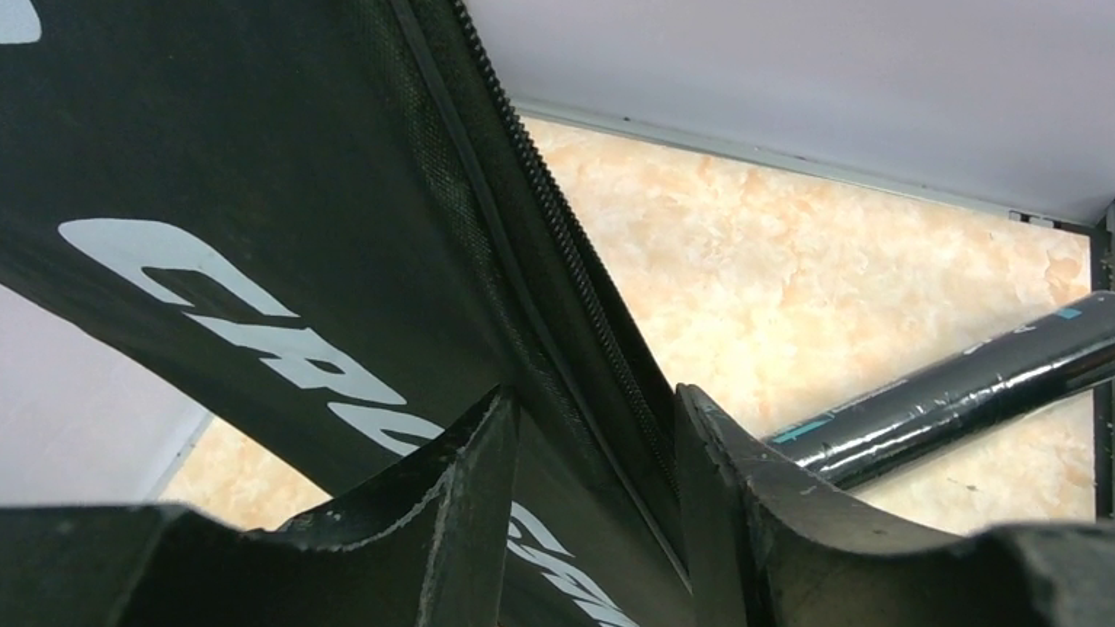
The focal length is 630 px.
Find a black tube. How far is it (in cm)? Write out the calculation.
Location: (1086, 342)
Edge pixels: (949, 358), (981, 430)
Apparent span = sqrt((981 - 949)^2 + (430 - 358)^2) = 79 px
Physical span ≈ 5.6 cm
Distance from the camera = focal length * physical span / apparent span = 630 * 5.6 / 79 = 44.7 cm
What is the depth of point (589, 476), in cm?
15.2
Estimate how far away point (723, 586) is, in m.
0.082
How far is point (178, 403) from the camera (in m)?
0.539
